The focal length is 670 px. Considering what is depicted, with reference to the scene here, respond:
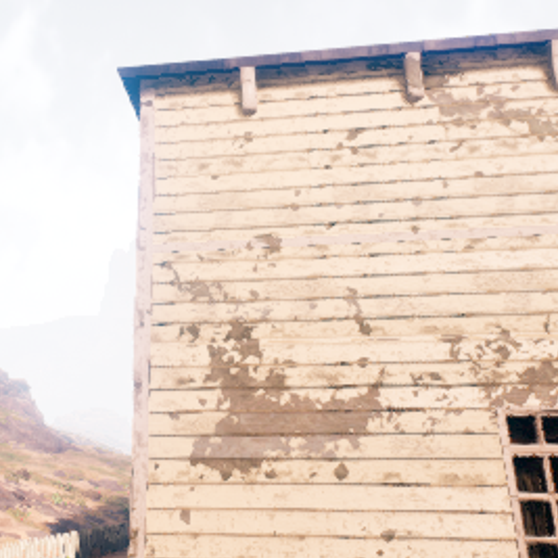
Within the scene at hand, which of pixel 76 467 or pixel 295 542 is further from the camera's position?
pixel 76 467

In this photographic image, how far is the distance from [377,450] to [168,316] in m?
2.33

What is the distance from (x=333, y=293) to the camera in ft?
22.4

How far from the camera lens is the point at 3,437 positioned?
54111mm

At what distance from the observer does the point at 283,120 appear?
7.39 m

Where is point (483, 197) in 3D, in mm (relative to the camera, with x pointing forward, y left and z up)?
(7105, -2005, 856)

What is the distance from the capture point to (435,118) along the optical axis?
7.35 meters

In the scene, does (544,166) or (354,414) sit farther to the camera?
(544,166)

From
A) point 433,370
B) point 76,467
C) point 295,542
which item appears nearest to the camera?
point 295,542

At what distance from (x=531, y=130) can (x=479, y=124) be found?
0.50m

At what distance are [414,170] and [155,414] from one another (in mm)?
3635

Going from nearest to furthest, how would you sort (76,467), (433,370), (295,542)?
(295,542)
(433,370)
(76,467)

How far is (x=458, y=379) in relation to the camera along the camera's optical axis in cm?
660

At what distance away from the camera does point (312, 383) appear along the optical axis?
6.59 metres

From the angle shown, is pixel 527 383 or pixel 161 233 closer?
pixel 527 383

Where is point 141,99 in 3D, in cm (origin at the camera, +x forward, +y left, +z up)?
(746, 162, 210)

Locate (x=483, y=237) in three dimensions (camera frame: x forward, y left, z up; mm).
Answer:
(6967, -1954, 446)

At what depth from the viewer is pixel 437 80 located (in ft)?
24.5

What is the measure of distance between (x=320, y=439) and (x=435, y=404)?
1.09 meters

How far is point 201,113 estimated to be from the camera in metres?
7.42

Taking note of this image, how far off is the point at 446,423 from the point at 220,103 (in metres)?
4.03

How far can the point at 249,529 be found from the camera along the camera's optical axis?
6.24 meters

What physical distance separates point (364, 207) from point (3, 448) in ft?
172
